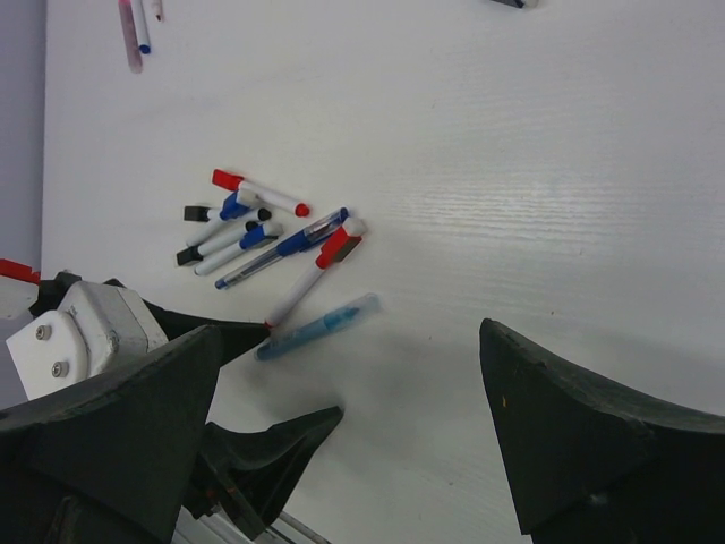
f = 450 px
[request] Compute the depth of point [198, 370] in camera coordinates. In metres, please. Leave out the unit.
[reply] 0.128
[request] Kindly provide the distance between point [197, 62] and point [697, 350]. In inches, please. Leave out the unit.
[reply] 16.3
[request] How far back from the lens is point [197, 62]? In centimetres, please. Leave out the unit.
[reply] 39.0
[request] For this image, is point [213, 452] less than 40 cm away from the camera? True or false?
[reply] true
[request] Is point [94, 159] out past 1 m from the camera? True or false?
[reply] false
